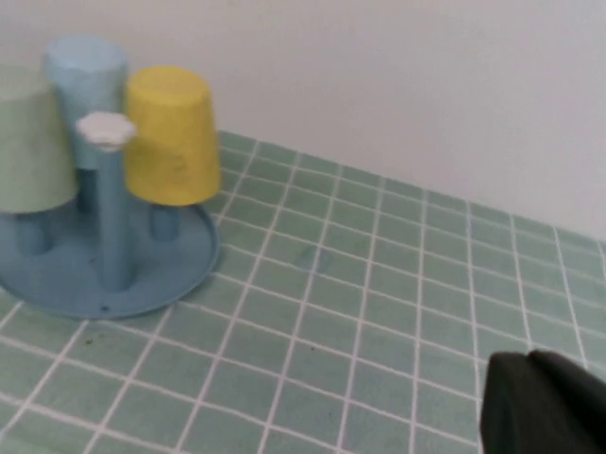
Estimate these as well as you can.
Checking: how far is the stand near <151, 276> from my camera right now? approximately 43.9 centimetres
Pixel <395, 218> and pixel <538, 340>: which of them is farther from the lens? pixel <395, 218>
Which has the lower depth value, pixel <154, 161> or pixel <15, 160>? pixel <15, 160>
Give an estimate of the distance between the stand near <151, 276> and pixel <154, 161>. approximately 9.5 centimetres
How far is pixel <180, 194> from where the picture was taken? approximately 41.5 centimetres
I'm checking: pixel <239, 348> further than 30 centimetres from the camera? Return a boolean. true
